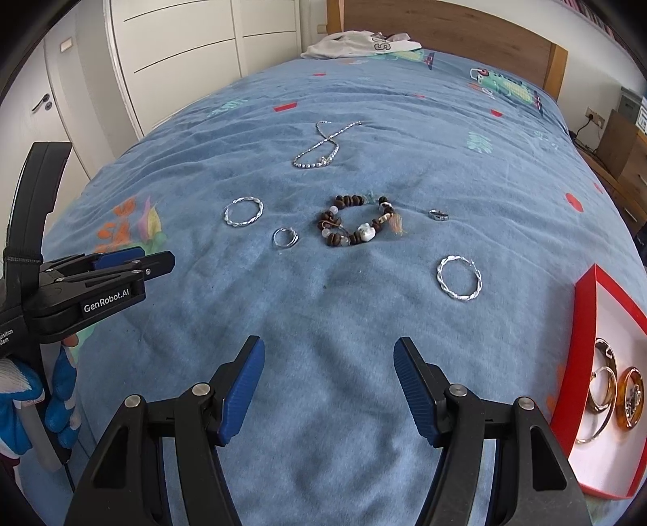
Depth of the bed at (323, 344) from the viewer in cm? 15.6 centimeters
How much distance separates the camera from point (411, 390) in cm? 8.7 centimeters
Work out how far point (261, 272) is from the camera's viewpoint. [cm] 19.1 centimeters
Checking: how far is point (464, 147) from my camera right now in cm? 30.0 centimeters
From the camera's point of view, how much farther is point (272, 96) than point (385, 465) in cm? 33.3 centimeters
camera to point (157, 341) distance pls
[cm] 16.4 centimeters
